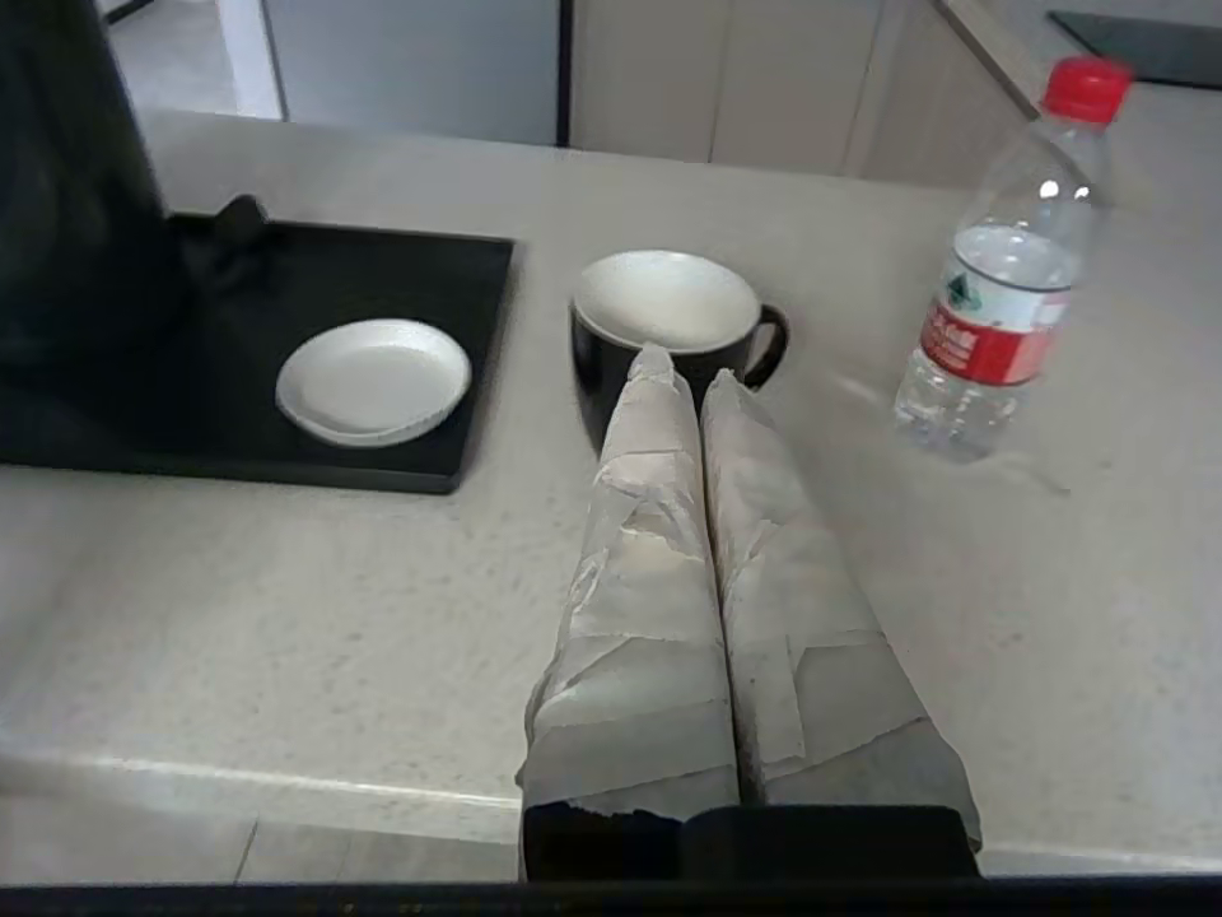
<question>Could you tell me whether the bottle at (1026, 231) would fit into a gap 3 cm wide?</question>
<answer>no</answer>
<question>Looking at the picture, what's the actual width of the red cap at (1088, 80)? Answer in centimetres.</question>
<answer>2.9</answer>
<question>What's the physical length of the bottle at (1026, 231)? Answer in centimetres.</question>
<answer>19.7</answer>
